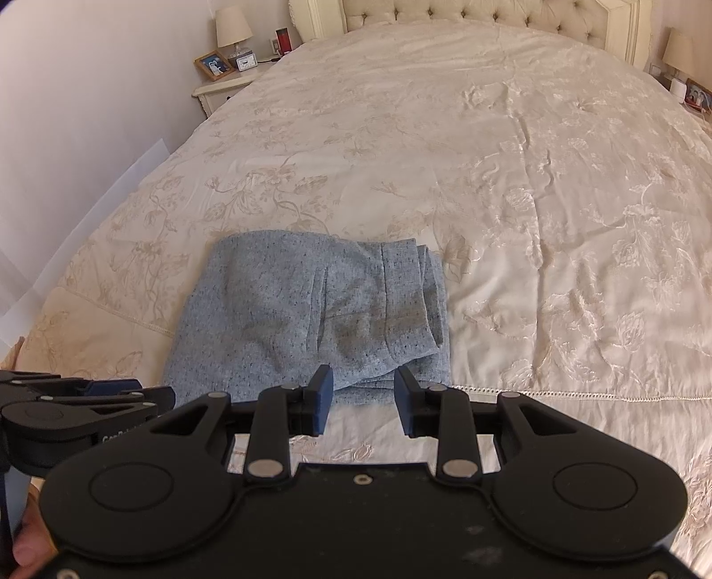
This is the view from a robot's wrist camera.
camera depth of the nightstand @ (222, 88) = 138 cm
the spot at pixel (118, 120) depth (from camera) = 103 cm
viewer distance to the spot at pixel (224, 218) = 51 cm
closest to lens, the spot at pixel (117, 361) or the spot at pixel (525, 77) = the spot at pixel (117, 361)
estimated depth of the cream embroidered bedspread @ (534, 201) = 45 cm
